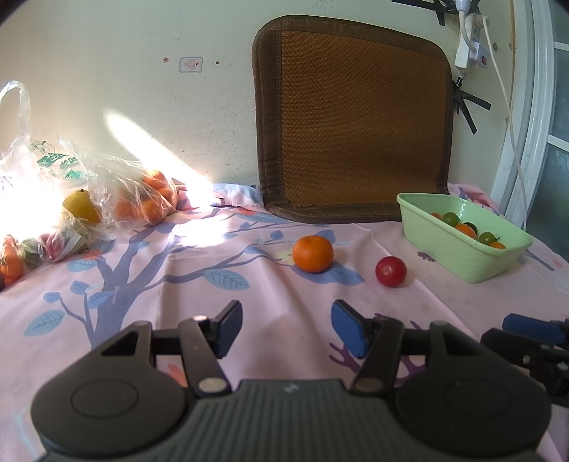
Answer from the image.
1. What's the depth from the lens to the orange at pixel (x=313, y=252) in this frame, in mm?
235 mm.
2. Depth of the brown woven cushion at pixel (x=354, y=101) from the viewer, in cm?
36.8 cm.
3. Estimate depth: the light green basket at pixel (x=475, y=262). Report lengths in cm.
22.8 cm.
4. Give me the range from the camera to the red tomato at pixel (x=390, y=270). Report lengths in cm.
22.5 cm.
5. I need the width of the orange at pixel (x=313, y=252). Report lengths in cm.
3.7 cm.
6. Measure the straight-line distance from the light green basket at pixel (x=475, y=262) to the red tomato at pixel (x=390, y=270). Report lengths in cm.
10.4 cm.
